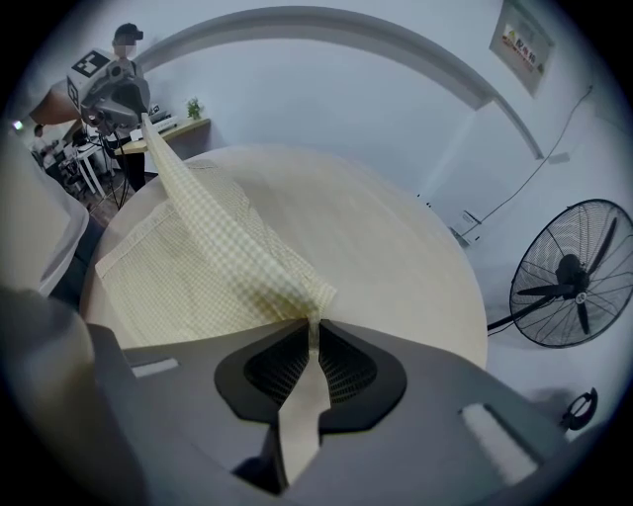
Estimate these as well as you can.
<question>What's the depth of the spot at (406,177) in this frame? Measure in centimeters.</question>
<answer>95 cm</answer>
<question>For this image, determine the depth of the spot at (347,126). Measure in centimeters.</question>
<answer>79 cm</answer>
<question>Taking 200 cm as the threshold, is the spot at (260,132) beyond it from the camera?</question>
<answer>No</answer>
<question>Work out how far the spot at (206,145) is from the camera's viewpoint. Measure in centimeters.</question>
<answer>100 cm</answer>
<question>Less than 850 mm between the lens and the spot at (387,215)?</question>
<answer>Yes</answer>
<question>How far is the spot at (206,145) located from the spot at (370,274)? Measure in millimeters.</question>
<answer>1626 mm</answer>
